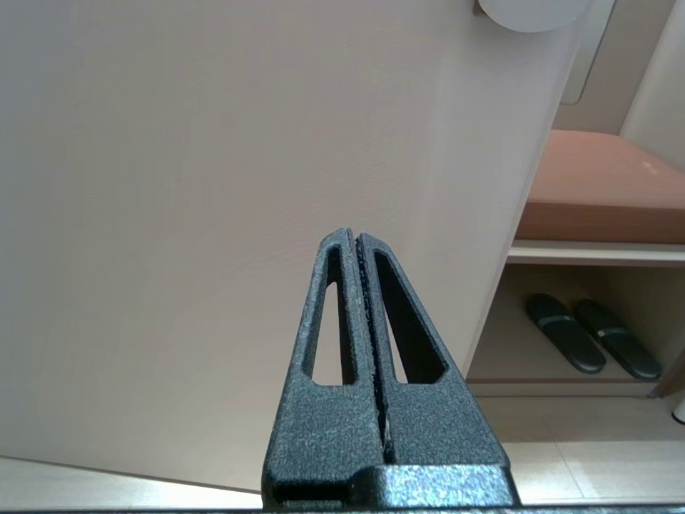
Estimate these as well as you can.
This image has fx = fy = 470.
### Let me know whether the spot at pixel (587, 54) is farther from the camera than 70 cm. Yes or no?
Yes.

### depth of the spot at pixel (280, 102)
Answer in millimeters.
494 mm.

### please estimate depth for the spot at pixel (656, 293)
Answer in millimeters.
1184 mm.

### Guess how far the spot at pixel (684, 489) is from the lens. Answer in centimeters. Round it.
101 cm.

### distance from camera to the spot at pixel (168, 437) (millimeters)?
822 mm.

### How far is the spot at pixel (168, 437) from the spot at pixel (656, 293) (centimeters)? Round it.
117 cm.

